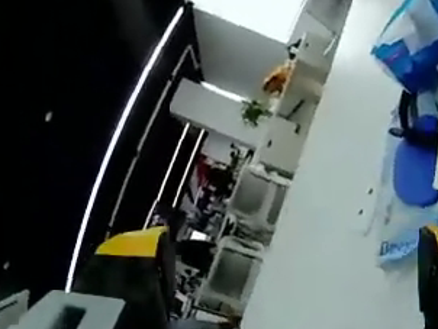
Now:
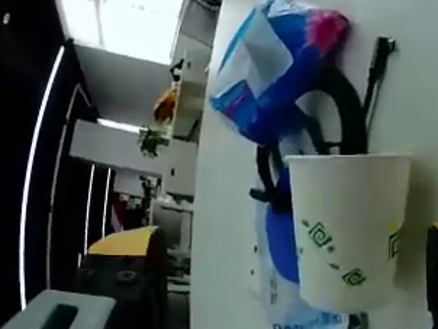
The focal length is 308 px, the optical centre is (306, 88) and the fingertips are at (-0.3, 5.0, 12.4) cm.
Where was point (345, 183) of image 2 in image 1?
out of view
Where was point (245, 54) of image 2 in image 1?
[409, 20]
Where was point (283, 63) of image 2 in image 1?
[437, 31]
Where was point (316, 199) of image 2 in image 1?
out of view
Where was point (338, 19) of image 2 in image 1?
out of view
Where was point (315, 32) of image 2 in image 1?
out of view
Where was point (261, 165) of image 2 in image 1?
[402, 112]
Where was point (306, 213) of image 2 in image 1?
out of view
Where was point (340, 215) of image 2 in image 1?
out of view
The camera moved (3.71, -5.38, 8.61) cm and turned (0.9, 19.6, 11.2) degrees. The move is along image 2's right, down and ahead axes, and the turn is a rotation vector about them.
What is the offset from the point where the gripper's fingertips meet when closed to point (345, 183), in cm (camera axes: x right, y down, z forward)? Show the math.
Match in image 1: out of view, so can't triangulate
Depth ≈ 13.6 cm
Right of the camera = (x − centre x) × depth / focal length = (345 − 306) × 13.6 / 308 = 1.7 cm
Down from the camera = (y − centre y) × depth / focal length = (183 − 88) × 13.6 / 308 = 4.2 cm
From the fingertips = (right, down, depth) − fingertips = (1.7, 4.2, 13.6) − (-0.3, 5.0, 12.4) = (2.0, -0.8, 1.2) cm
Between the fingers? maybe
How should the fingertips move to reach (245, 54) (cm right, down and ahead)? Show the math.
Match in image 1: (409, 20)
Lens distortion: too large to triangulate
Depth ≈ 27.1 cm
Right of the camera = (x − centre x) × depth / focal length = (245 − 306) × 27.1 / 308 = -5.4 cm
Down from the camera = (y − centre y) × depth / focal length = (54 − 88) × 27.1 / 308 = -3.0 cm
From the fingertips = (right, down, depth) − fingertips = (-5.4, -3.0, 27.1) − (-0.3, 5.0, 12.4) = (-5.1, -8.0, 14.7) cm
Between the fingers? no
